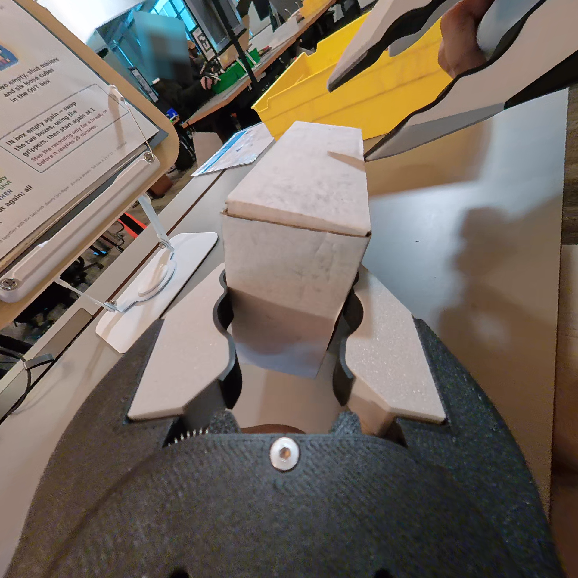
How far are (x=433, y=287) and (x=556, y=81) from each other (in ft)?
0.386

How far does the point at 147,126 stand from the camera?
30.6 centimetres

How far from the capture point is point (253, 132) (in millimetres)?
701

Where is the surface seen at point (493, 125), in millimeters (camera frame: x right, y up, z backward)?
(212, 169, -252)

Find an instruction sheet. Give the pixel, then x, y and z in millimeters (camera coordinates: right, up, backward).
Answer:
(62,141), at (-239, 157, -257)

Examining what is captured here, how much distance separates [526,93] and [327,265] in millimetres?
127

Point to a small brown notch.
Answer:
(343, 157)

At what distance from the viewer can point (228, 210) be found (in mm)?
85

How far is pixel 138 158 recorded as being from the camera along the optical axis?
0.929 ft

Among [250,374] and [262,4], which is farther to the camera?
[262,4]

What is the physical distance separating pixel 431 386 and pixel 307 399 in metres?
0.122

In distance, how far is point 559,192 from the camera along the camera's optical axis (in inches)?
7.00

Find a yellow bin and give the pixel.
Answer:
(327, 96)

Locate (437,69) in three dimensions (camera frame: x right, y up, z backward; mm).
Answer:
(162, 239, -265)

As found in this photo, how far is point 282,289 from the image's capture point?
10.3cm

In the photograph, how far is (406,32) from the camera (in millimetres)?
122

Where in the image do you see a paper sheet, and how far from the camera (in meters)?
(231, 153), 0.676 meters

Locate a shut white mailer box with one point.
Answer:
(297, 194)

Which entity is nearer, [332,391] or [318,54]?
[332,391]

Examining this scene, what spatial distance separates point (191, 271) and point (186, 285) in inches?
0.92

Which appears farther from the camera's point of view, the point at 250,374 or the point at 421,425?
the point at 250,374

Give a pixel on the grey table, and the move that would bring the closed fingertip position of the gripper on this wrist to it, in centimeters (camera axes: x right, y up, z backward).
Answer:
[438,250], offset (12.1, 1.7, -4.4)

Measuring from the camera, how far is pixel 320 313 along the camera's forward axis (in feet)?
0.356
